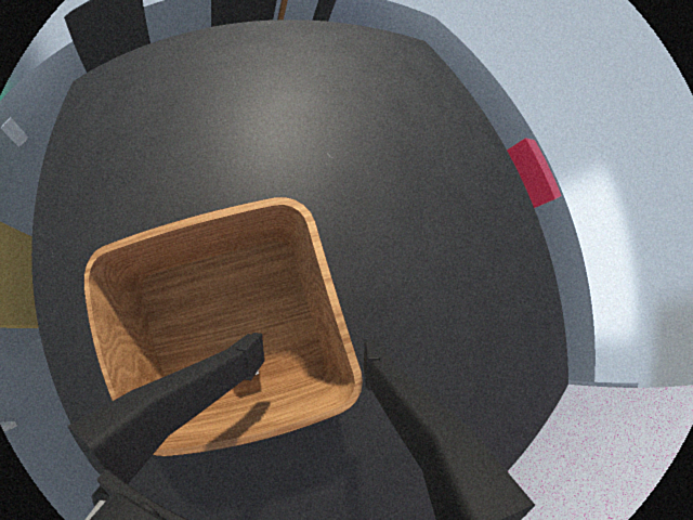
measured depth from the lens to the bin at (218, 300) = 7.7in.
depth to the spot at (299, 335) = 8.4in.
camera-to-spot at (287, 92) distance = 10.6in.
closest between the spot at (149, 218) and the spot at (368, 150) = The spot at (149, 218).
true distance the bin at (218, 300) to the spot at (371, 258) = 6.4in.
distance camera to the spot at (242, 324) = 7.8in.
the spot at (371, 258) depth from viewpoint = 10.1in.
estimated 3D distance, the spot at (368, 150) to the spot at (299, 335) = 9.3in.
